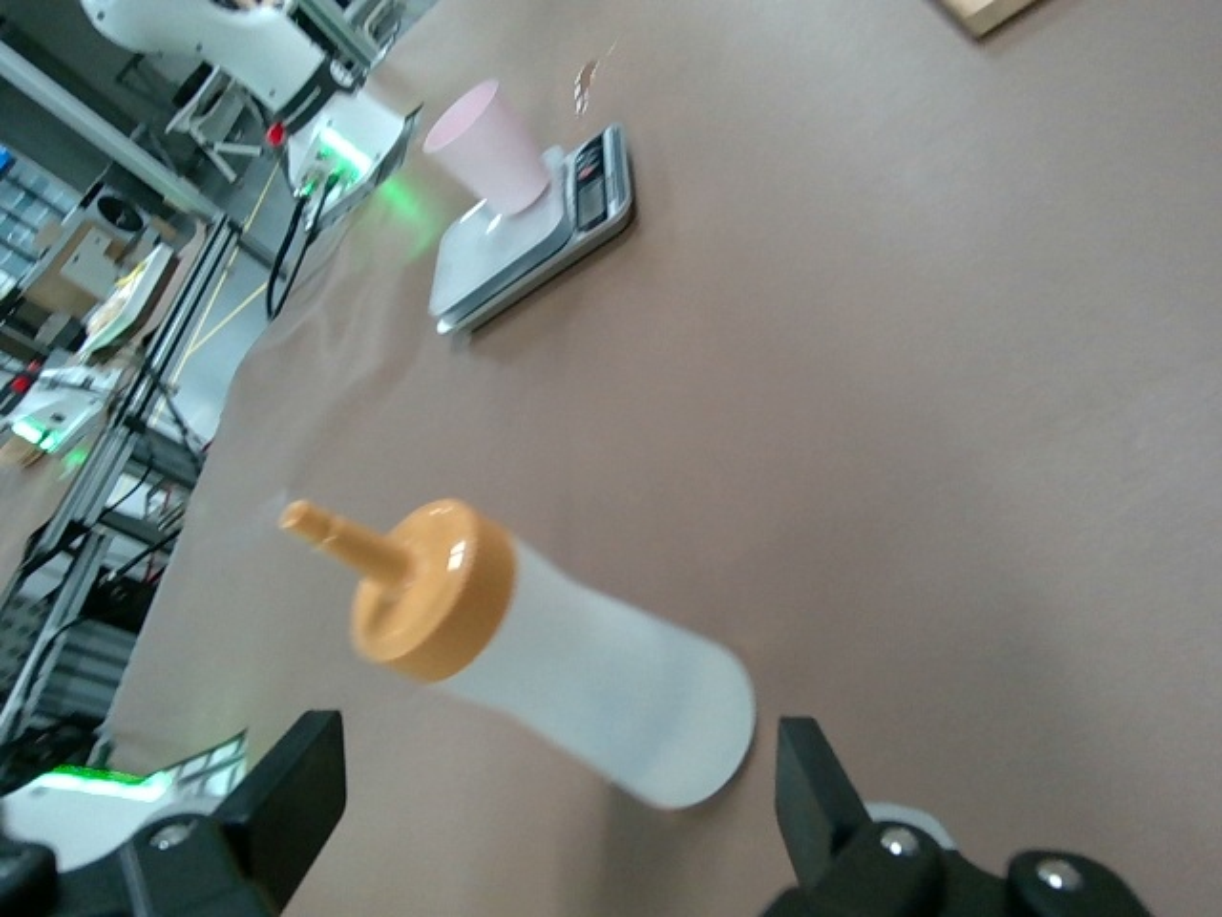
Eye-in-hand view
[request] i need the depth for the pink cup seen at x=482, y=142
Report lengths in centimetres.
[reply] The depth is 56.1 centimetres.
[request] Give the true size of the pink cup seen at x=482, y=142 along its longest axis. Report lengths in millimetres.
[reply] Looks like 101 millimetres.
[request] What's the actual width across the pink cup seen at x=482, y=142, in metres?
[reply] 0.066 metres, roughly.
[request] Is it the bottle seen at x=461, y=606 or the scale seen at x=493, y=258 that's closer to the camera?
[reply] The bottle is closer to the camera.
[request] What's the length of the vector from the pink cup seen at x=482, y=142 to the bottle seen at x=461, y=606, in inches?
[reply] roughly 18.1 inches
